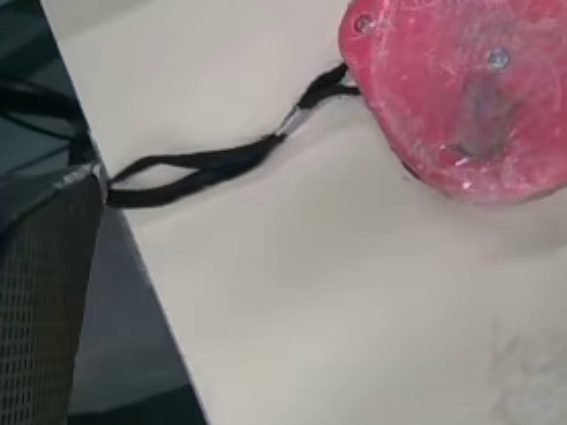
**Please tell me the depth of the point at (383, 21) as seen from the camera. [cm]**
Around 17.5 centimeters.

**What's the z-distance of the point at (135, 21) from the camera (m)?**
That's 0.199 meters.

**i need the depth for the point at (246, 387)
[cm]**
The depth is 17.9 centimeters.

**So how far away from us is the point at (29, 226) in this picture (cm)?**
Maybe 7.8 centimeters.

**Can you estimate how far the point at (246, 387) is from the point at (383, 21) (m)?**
I'd say 0.085 meters.

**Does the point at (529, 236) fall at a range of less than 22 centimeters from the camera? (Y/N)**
Y

